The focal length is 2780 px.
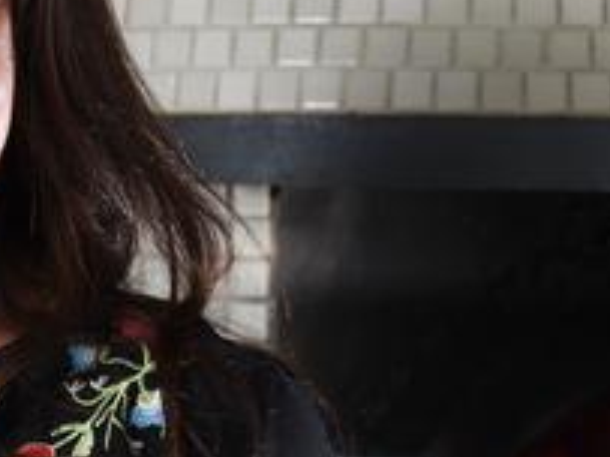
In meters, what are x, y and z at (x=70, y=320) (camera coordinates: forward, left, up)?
(1.92, 0.16, -0.06)

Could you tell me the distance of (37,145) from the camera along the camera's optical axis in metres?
1.91

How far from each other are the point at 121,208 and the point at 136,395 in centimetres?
14

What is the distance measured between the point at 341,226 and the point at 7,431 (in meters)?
1.84

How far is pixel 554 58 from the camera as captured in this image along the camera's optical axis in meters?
3.56

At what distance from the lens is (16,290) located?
194 cm

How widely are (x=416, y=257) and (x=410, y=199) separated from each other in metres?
0.08

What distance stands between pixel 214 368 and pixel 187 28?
167 centimetres

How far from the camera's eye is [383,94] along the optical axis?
139 inches

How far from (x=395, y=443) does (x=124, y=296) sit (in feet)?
5.98

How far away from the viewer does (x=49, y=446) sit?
187 centimetres

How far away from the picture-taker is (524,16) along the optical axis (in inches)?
140

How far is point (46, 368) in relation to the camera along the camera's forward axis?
1.91 meters

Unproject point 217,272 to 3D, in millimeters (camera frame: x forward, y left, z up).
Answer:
(2024, 63, -32)

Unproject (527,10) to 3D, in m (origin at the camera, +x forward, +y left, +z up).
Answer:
(3.56, -0.28, 0.28)

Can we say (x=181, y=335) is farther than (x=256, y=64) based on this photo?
No

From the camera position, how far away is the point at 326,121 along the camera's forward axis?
11.5 feet

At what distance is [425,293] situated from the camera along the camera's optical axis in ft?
12.3

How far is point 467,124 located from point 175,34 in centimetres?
39
